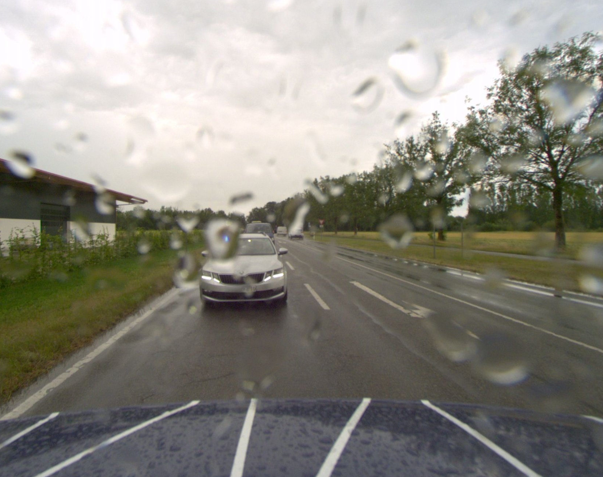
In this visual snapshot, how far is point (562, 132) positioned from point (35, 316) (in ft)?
88.4

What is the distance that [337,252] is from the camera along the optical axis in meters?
22.6

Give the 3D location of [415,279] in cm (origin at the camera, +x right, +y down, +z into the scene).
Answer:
(347, 130, 1121)

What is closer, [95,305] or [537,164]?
[95,305]

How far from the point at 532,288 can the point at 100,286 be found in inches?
514

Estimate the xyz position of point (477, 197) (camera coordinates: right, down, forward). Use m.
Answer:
(11.60, -2.81, 24.48)

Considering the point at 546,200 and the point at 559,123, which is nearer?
the point at 559,123

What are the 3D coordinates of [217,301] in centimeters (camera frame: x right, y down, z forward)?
(-157, 115, 595)

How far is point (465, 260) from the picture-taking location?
18773 mm

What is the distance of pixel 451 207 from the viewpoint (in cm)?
3408

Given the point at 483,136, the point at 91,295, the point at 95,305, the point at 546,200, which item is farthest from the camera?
the point at 546,200

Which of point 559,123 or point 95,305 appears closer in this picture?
point 95,305

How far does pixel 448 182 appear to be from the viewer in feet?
115

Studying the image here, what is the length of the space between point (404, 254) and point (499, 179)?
7430mm

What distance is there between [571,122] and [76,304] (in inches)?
973

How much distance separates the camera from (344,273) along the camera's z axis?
1216 cm

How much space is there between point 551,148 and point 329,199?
135 feet

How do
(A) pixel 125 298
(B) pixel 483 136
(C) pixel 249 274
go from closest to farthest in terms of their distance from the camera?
(C) pixel 249 274 → (A) pixel 125 298 → (B) pixel 483 136

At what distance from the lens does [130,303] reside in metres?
6.69

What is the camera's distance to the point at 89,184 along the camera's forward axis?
34.0 metres

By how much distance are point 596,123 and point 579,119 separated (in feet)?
2.70

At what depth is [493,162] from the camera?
2415 centimetres

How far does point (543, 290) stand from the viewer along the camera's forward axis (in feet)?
32.8
